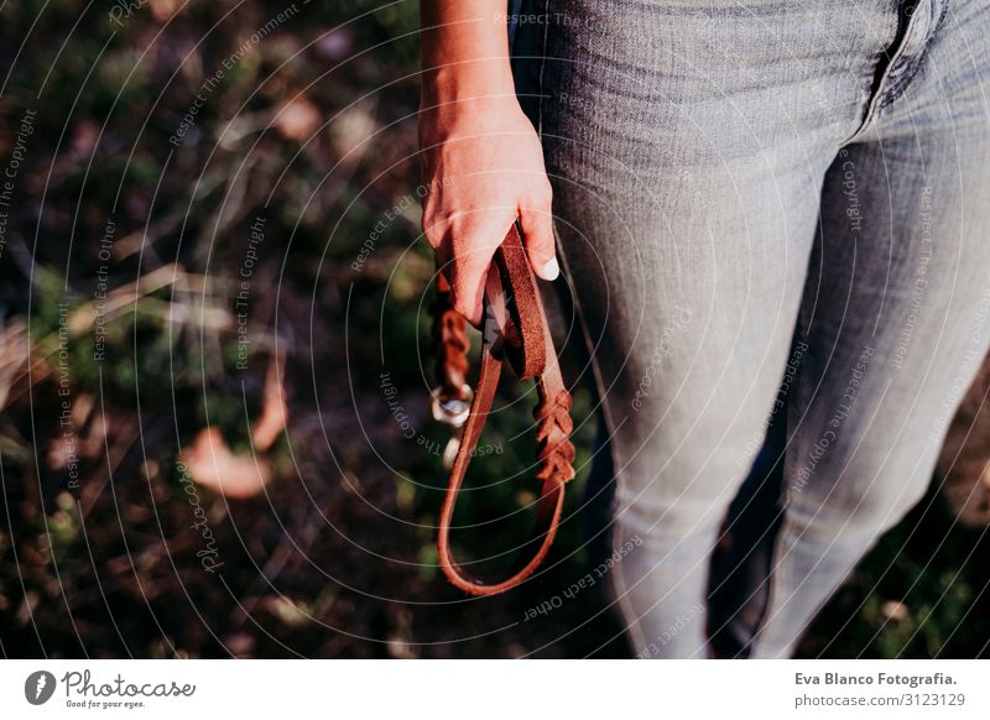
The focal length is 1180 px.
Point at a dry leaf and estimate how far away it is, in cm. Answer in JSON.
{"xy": [224, 467], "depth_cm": 112.1}
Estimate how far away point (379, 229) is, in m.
1.254
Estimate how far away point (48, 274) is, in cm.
112.1
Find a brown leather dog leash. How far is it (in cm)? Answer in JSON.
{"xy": [525, 359], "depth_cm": 70.2}
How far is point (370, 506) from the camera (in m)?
1.146
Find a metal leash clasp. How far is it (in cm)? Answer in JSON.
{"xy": [452, 417], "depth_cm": 85.1}
